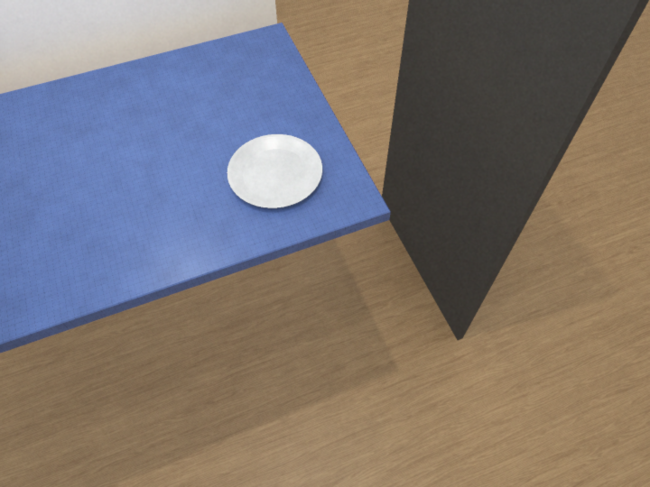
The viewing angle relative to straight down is 32 deg.
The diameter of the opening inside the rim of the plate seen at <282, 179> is 17.0 cm.
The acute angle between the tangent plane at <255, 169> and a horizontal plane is 0 deg.
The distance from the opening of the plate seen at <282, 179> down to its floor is 1.1 cm.
